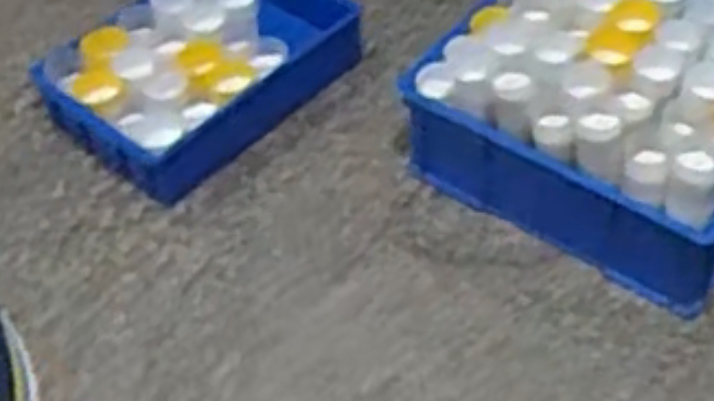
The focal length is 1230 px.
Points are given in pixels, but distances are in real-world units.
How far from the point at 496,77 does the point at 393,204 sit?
0.256 m

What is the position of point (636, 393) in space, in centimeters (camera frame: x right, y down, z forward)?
(32.6, 22.6, 143.0)

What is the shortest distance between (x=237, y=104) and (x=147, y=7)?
17.7cm

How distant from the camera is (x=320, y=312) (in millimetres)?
1523

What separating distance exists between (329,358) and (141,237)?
324mm

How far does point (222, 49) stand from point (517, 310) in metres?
0.536

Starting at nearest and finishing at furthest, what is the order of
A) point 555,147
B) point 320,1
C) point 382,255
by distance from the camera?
point 555,147 < point 382,255 < point 320,1

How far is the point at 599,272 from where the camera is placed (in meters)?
1.523

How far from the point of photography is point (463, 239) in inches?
61.76

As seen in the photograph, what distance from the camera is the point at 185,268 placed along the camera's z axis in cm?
160.4

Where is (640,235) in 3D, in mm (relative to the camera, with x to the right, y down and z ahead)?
(338, 43, 1451)

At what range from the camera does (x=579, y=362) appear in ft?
4.780

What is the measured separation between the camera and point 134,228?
64.87 inches

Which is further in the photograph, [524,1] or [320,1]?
[320,1]

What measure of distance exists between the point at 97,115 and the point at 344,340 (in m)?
0.446

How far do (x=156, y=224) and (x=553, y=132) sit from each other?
21.24 inches

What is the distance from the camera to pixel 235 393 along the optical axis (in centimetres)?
147.4

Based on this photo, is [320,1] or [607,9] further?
[320,1]

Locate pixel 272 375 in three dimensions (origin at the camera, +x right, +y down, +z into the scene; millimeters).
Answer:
(-95, 203, 1486)

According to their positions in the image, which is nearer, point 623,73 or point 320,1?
point 623,73

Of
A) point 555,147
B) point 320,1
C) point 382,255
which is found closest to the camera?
point 555,147

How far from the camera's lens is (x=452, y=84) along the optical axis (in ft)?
4.921

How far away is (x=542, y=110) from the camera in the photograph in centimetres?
142.6
